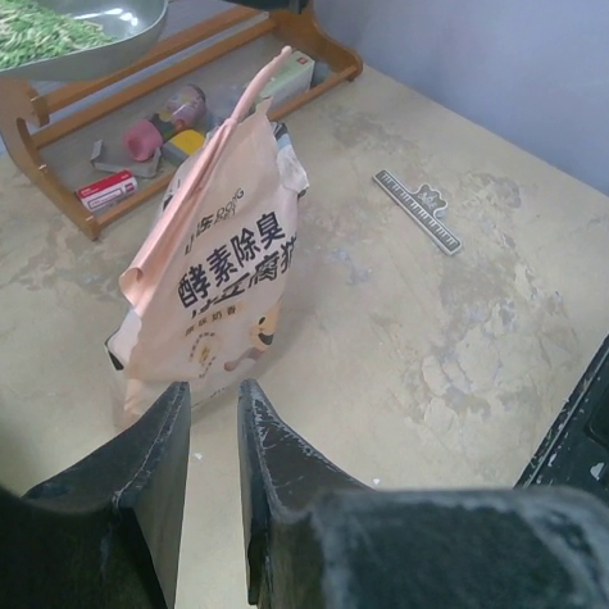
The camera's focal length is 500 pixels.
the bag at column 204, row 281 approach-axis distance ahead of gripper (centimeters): 15.1
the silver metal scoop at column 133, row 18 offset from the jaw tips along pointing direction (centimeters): 28.6
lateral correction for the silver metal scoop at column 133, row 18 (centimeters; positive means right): -6.2
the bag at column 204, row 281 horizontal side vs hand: left
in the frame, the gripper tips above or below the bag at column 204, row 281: below
